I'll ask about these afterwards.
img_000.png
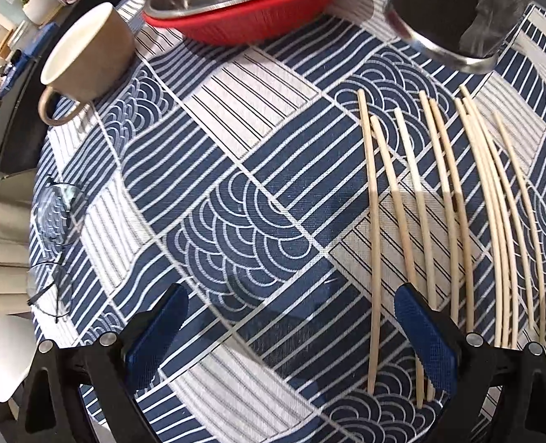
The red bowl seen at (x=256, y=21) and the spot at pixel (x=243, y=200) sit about 117 millimeters from each other.
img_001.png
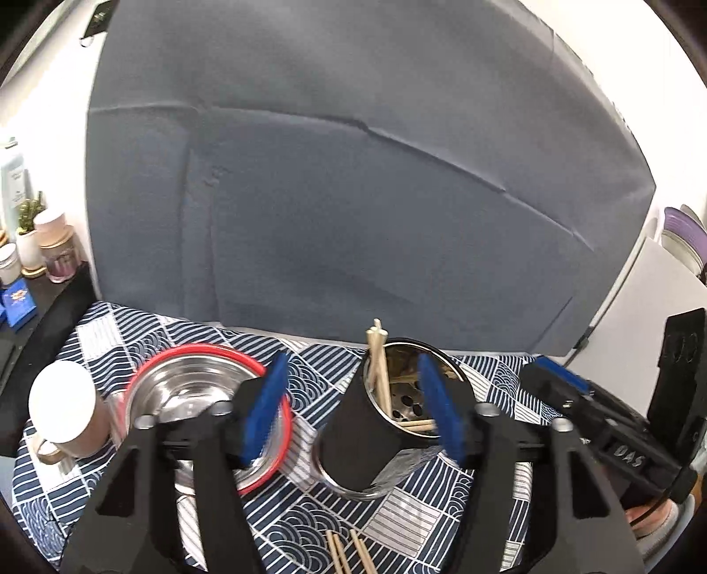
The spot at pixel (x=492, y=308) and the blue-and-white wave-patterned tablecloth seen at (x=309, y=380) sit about 339 millimeters from each other.
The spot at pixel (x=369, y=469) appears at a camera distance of 188 millimeters.
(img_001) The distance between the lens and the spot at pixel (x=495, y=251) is 373 millimeters.
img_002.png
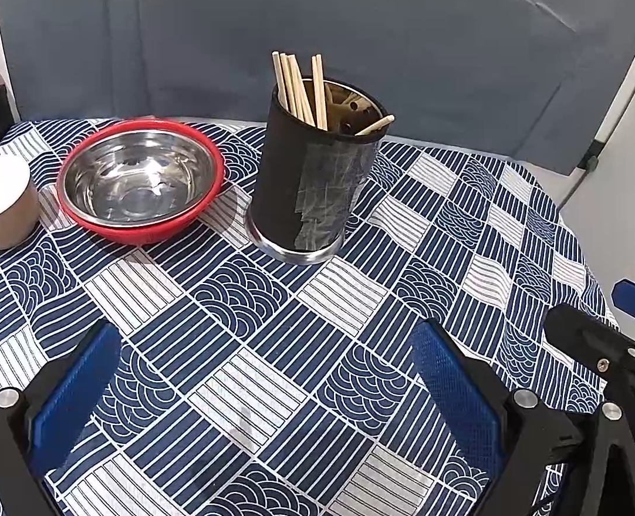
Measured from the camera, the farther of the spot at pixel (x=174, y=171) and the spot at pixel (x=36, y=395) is the spot at pixel (x=174, y=171).
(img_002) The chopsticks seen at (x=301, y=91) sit 314 millimeters from the camera.
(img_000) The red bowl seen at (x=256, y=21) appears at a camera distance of 126 millimeters.
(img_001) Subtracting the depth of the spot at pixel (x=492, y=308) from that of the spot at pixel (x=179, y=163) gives -208 millimeters.
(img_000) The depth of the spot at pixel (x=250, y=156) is 156 millimeters.
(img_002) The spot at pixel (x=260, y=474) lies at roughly 250 millimeters from the camera.
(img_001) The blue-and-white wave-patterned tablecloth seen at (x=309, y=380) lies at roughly 360 millimeters from the camera.
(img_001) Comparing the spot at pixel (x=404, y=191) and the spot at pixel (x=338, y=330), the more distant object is the spot at pixel (x=338, y=330).
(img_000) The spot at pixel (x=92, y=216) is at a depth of 177 millimeters.
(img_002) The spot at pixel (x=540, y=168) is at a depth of 690 millimeters.
